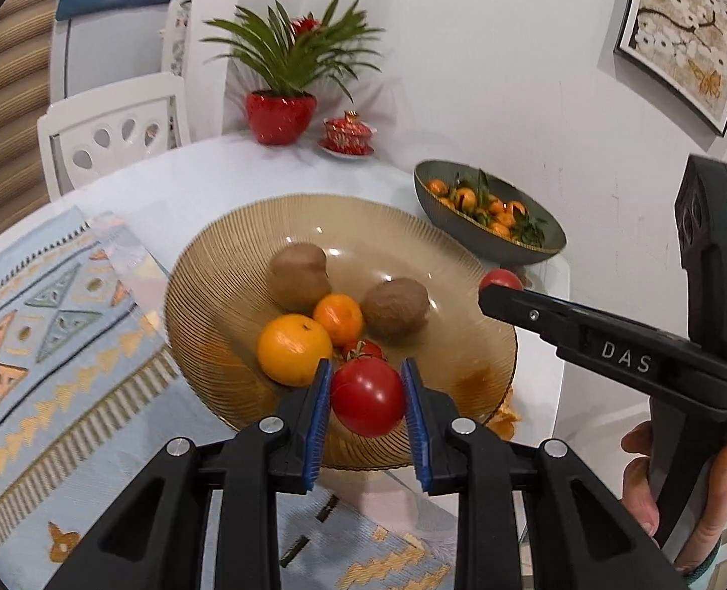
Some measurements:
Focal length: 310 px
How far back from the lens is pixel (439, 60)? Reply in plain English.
Measured from the camera, pixel (439, 60) is 46.0 centimeters away.
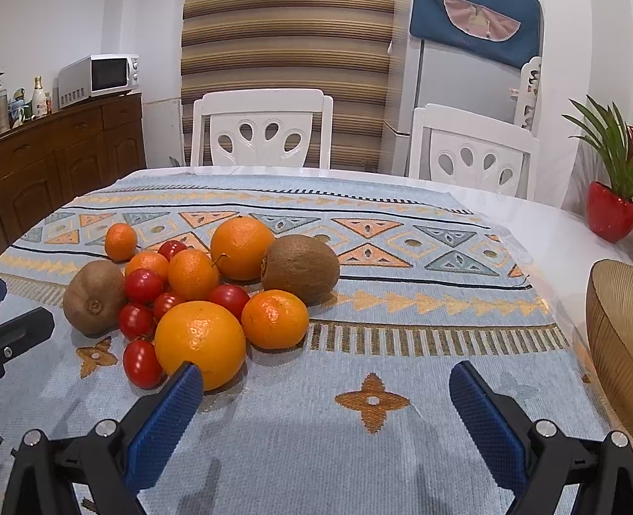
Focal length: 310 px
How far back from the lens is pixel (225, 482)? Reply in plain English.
Measured from the camera, pixel (225, 482) is 11.8 centimeters away.
